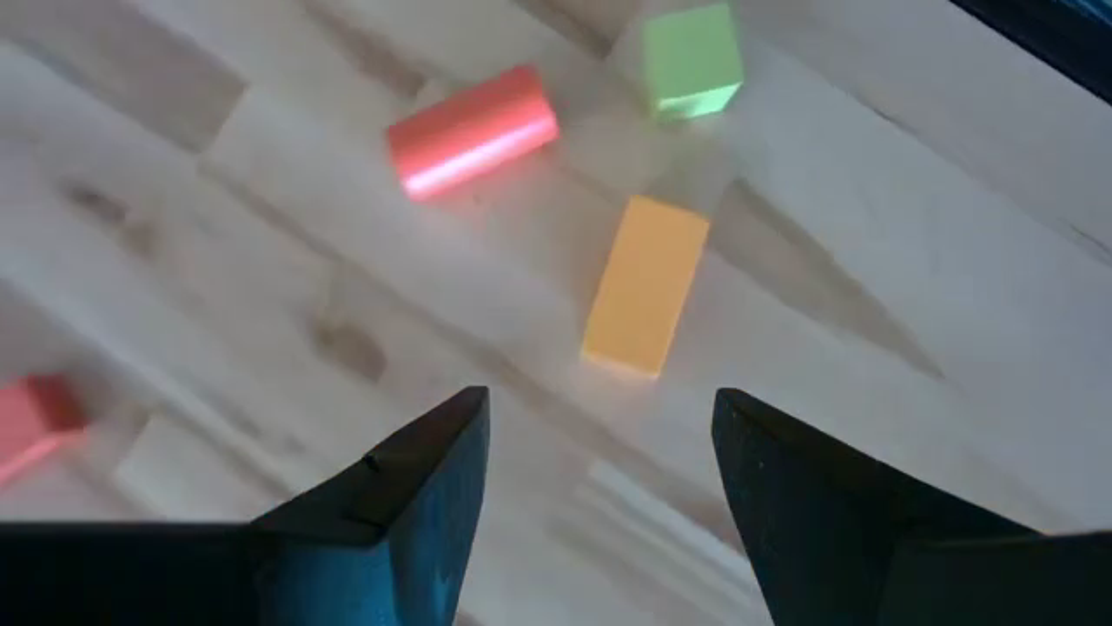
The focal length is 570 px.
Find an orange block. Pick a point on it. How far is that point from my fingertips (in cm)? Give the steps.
Where the fingertips would meet: pixel (612, 416), depth ≈ 11.0 cm
Orange block: pixel (662, 232), depth ≈ 20.0 cm
Forward = object depth − fingertip depth = 20.0 − 11.0 = 9.0 cm
Right of the fingertips ≈ 2.6 cm
Down from the fingertips ≈ -5.0 cm
Straight-line distance = √(forward² + right² + down²) = √(9.0² + 2.6² + (-5.0)²) = 10.6 cm
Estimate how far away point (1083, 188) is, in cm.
22.1
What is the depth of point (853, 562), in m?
0.067
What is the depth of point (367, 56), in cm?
23.3
